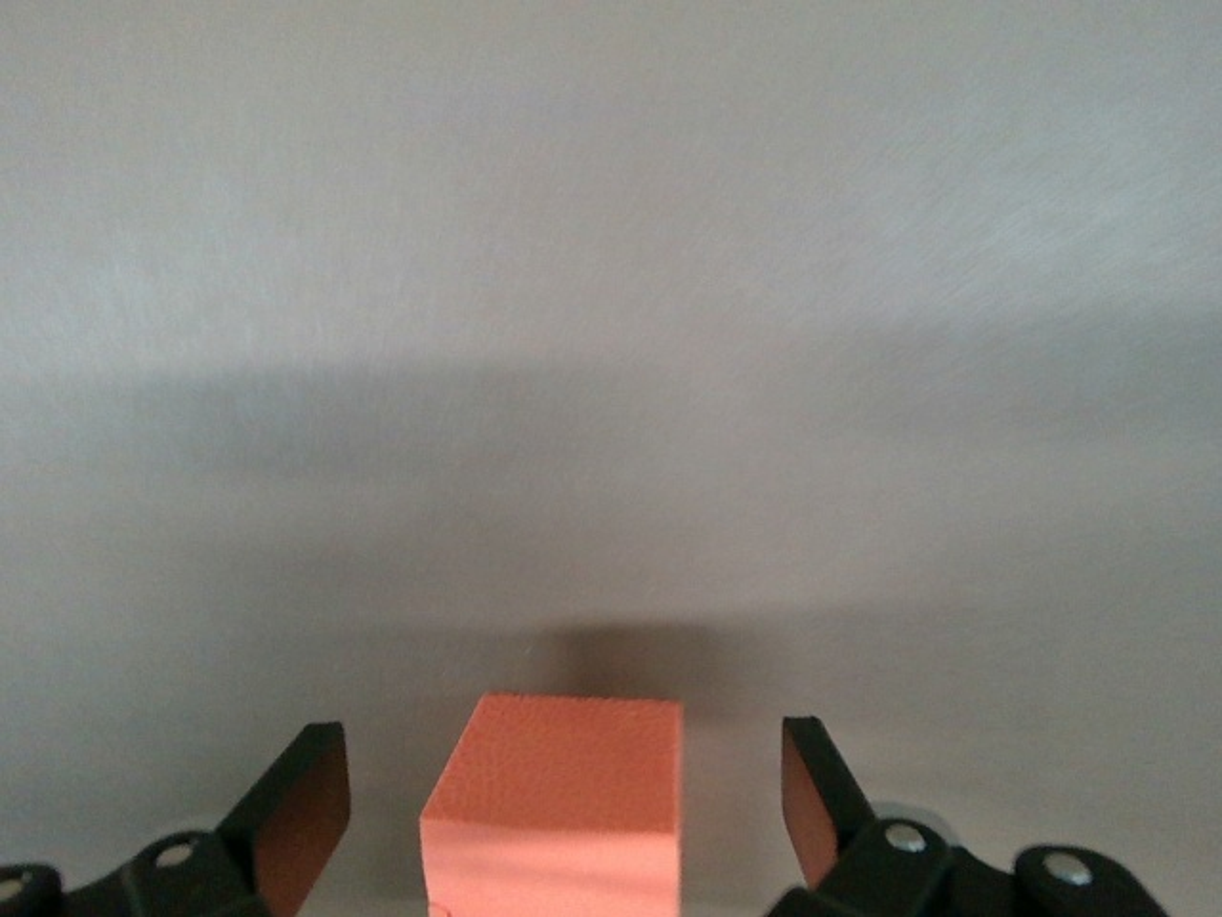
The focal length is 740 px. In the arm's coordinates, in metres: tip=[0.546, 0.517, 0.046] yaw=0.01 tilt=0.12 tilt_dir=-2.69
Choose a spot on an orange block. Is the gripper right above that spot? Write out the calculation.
Orange block: pixel (558, 801)
Going straight down, the gripper lands at: (602, 617)
Offset right in the image ≈ -0.003 m
Offset up in the image ≈ -0.021 m
Image right, in the arm's axes = (cos(yaw), sin(yaw)) = (cos(0.01), sin(0.01)) = (1.000, 0.010)
Image up, in the arm's axes = (-sin(yaw), cos(yaw)) = (-0.010, 1.000)
Move = offset right × image right + offset up × image up = -0.003 × (1.000, 0.010) + (-0.021) × (-0.010, 1.000) = (-0.003, -0.021) m
Target = tip + move = (0.546, 0.517) + (-0.003, -0.021) = (0.543, 0.496) m
Distance to move = √((-0.003)² + (-0.021)²) = 0.021 m
Lined up (within 0.02 m)? 0.021 ≥ 0.02, so no
